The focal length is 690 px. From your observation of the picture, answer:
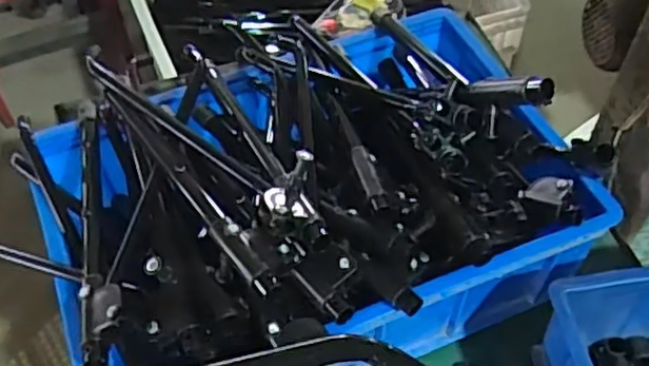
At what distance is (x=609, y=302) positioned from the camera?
665mm

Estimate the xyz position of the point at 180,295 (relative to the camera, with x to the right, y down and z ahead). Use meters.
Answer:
(-0.119, 0.094, 0.573)

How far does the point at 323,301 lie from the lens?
0.534 metres

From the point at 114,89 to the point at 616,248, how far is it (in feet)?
1.934

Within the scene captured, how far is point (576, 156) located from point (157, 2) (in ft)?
5.322

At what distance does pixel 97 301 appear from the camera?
55.7cm

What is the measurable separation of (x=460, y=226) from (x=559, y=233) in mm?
119

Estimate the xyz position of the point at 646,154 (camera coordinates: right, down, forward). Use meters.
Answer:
(0.524, -0.046, 1.107)

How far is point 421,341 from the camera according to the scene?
0.722 m

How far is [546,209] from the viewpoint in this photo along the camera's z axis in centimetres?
67.1

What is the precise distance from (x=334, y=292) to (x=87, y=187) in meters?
0.279

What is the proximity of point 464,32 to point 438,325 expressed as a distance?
36.1 centimetres

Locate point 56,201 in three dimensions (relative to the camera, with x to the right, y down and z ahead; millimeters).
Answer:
(-259, 19, 677)

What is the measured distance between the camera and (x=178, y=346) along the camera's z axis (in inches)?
21.92

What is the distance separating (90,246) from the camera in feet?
2.025

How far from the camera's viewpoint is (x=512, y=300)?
2.464 ft

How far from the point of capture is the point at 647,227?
46.76 inches
